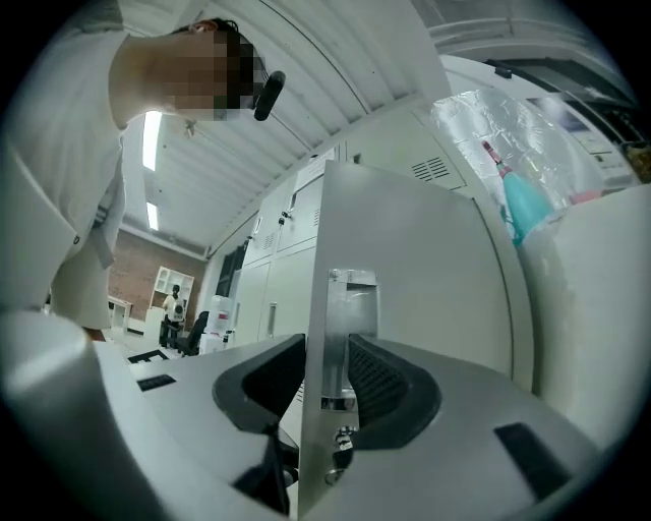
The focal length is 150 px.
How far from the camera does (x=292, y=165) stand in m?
1.70

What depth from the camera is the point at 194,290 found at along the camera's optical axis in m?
3.48

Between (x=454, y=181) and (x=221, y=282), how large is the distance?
4.22 m

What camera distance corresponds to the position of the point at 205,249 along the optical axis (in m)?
3.88

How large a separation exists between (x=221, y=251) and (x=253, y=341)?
13.067ft

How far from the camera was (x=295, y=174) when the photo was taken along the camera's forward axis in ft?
2.25

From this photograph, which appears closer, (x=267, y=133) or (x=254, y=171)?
(x=267, y=133)

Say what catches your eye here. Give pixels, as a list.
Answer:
- metal handle plate (351, 306)
- door (406, 266)

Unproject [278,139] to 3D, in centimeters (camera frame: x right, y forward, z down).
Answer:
(-52.5, 138.3, -129.4)

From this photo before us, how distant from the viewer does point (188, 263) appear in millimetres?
3484

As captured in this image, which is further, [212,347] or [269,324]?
[212,347]

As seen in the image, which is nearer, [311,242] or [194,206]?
[311,242]

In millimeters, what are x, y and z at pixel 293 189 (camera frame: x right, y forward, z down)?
(-144, 629, -302)

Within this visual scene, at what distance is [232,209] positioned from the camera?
95.54 inches

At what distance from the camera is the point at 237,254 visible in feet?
10.18

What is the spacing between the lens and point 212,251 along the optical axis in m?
3.70

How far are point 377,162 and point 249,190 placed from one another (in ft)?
7.42

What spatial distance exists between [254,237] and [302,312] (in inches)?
21.34
